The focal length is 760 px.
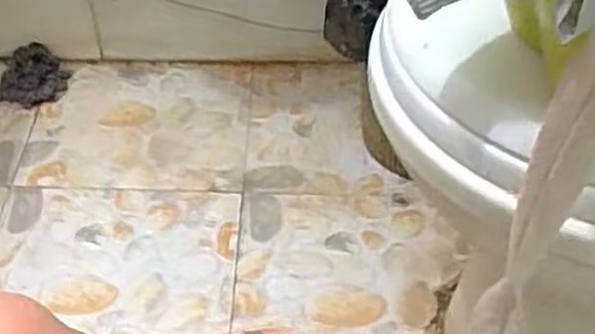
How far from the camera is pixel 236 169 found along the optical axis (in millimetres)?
993

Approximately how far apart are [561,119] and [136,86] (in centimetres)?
84.0

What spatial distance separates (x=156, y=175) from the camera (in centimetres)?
98.7

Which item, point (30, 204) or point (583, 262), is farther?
point (30, 204)

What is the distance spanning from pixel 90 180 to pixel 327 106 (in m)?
0.353

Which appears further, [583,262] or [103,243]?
[103,243]

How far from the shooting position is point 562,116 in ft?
1.170

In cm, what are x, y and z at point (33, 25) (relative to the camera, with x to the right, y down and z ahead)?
(-39.4, -21.1, 109.8)

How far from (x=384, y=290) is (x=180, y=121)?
387mm

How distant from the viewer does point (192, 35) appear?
1.107 m

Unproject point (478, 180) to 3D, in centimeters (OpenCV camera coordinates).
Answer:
(10.8, 0.8, 46.6)

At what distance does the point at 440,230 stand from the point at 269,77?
360 millimetres

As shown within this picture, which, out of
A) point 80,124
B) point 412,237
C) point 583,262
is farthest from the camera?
point 80,124

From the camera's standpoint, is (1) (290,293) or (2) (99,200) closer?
(1) (290,293)

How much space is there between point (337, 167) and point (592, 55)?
0.682 metres

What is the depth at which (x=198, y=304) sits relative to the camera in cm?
85.2

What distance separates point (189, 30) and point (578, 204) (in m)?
0.772

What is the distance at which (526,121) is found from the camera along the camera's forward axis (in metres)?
0.435

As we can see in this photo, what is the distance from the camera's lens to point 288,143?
104.8 centimetres

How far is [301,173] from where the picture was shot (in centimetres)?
98.9

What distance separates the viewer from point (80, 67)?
113.5 cm

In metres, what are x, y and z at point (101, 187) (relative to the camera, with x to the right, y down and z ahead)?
(-0.255, 0.027, 0.968)

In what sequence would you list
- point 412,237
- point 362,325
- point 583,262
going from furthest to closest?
point 412,237, point 362,325, point 583,262
